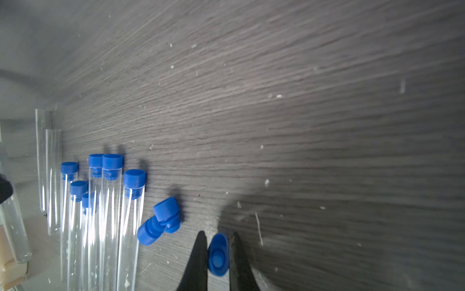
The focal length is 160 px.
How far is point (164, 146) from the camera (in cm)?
12.3
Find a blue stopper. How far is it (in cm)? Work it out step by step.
Pixel: (151, 229)
Edges: (142, 224), (156, 239)
Size in pixels = √((156 - 142)² + (239 - 224)²) = 21 px
Physical size ≈ 1.5 cm
Distance = focal length · physical size / size in pixels = 160 · 1.5 / 21 = 11.4 cm
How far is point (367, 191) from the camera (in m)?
0.065
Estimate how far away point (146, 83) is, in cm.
12.8
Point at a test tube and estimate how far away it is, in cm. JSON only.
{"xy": [134, 176], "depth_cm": 12.5}
